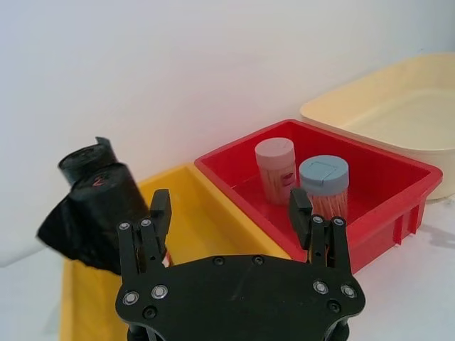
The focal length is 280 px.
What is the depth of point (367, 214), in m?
0.259
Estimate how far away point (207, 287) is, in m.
0.102
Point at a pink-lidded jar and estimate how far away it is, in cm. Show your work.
Position in the image: (275, 170)
Edge pixels: (273, 138), (278, 204)
Size in the image = sqrt((278 - 273)**2 + (204 - 138)**2) = 66 px
Physical size ~ 9.3 cm
Depth = focal length * physical size / size in the image = 280 * 9.3 / 66 = 39.5 cm
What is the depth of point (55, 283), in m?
0.366
